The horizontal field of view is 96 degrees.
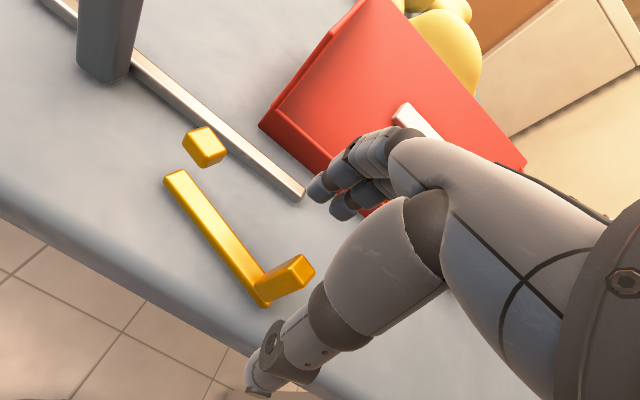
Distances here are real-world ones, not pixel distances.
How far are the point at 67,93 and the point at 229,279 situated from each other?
155mm

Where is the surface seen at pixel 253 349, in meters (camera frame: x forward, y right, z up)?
(0.196, -0.045, -0.101)

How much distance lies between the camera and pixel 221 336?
19.7 centimetres

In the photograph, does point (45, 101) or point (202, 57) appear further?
point (202, 57)

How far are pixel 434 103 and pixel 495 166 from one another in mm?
307

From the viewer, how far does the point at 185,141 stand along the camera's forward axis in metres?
0.158

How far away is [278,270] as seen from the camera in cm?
16.8

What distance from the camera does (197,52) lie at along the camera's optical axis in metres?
0.267

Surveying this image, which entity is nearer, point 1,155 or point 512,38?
point 1,155

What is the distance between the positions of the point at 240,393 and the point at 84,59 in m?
0.931

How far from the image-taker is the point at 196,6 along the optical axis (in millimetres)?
295

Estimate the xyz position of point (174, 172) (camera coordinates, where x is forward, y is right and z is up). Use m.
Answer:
(0.192, -0.096, 0.018)

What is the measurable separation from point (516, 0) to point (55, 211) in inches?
75.36

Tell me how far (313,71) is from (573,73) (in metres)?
1.812

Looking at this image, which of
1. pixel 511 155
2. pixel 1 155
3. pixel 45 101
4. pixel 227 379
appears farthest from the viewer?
pixel 227 379

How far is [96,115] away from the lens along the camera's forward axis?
186mm

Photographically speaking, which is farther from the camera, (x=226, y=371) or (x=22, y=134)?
(x=226, y=371)

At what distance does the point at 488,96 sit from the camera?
64.94 inches

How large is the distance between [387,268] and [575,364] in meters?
0.037

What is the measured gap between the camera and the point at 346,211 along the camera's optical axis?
0.589ft

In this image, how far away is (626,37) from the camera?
1.321 m

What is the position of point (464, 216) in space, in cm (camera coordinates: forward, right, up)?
(6.1, 3.0, -0.3)

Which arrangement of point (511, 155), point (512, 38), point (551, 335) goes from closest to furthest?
point (551, 335) < point (511, 155) < point (512, 38)
